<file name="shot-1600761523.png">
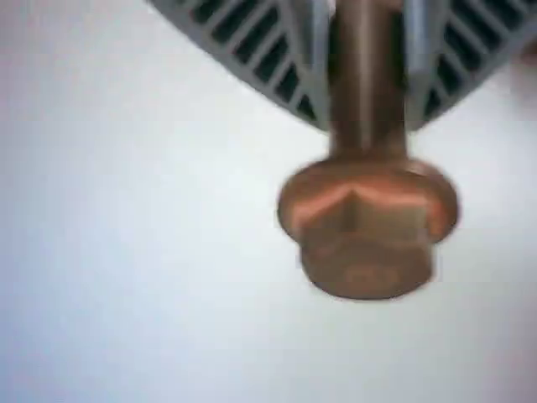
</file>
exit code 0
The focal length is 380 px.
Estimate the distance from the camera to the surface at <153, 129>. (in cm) 13.5 centimetres
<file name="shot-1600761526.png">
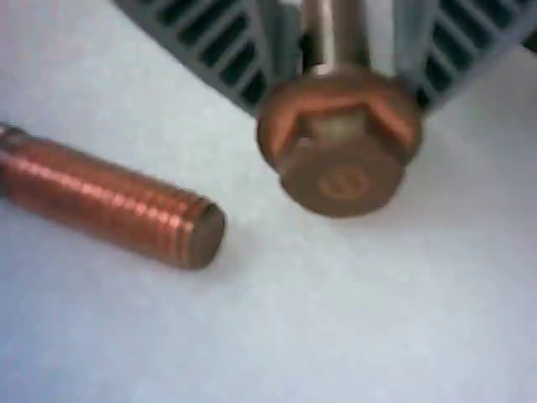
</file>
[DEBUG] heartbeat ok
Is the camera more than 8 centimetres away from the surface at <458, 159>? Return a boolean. true
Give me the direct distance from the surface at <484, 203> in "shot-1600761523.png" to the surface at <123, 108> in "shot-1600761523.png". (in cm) 14.0 centimetres
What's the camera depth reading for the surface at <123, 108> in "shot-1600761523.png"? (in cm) 13.2 centimetres
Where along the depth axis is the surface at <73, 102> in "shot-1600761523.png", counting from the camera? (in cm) 13.1 centimetres
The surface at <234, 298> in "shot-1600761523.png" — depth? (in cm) 16.9 centimetres
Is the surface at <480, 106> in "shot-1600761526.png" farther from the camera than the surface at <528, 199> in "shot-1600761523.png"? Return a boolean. false
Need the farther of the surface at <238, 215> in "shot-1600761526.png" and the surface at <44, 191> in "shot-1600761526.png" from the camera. the surface at <238, 215> in "shot-1600761526.png"
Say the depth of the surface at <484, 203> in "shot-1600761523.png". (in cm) 15.1 centimetres
